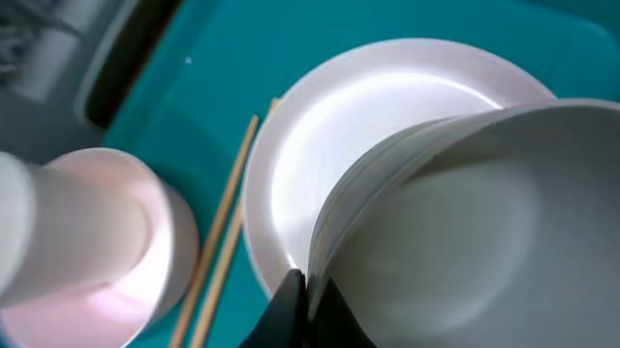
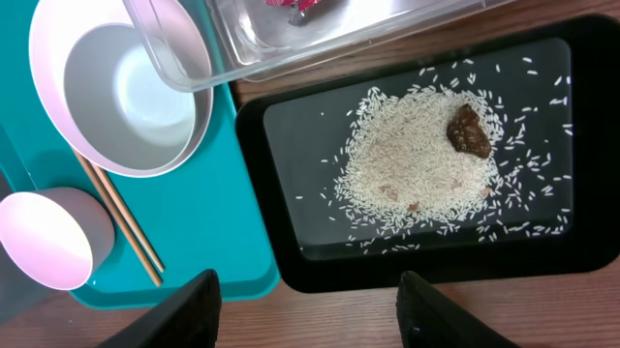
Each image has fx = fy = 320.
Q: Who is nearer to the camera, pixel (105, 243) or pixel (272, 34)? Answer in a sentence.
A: Checking pixel (105, 243) against pixel (272, 34), the one with less depth is pixel (272, 34).
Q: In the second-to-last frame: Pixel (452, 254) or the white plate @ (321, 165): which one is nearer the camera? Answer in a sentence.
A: Of pixel (452, 254) and the white plate @ (321, 165), nearest the camera position is pixel (452, 254).
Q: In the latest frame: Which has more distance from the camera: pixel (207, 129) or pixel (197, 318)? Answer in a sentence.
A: Of the two, pixel (197, 318) and pixel (207, 129), the farther is pixel (207, 129).
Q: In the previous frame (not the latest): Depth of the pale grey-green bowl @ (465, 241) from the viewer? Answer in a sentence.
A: The distance from the camera to the pale grey-green bowl @ (465, 241) is 11.1 cm.
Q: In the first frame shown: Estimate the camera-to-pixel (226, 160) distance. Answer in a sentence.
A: The range from the camera to pixel (226, 160) is 24.1 cm.
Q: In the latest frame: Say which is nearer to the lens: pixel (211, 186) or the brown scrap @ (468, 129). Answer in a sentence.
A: Of pixel (211, 186) and the brown scrap @ (468, 129), the one in front from the camera's view is the brown scrap @ (468, 129).
